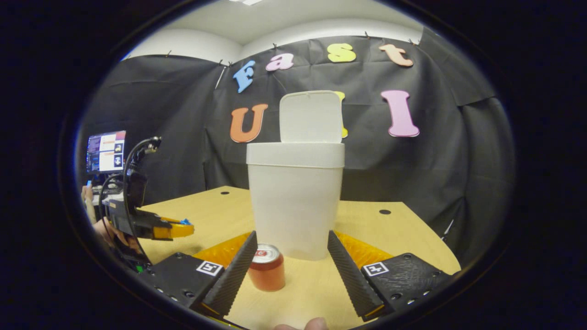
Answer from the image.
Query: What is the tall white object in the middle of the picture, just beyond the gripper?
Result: A white bin with its lid up
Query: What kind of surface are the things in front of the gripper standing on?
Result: A light wooden table
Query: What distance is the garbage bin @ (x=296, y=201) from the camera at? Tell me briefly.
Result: 24.8 centimeters, roughly.
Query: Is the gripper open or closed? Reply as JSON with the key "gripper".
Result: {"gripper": "open"}
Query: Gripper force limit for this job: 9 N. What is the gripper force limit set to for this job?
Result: 9 N
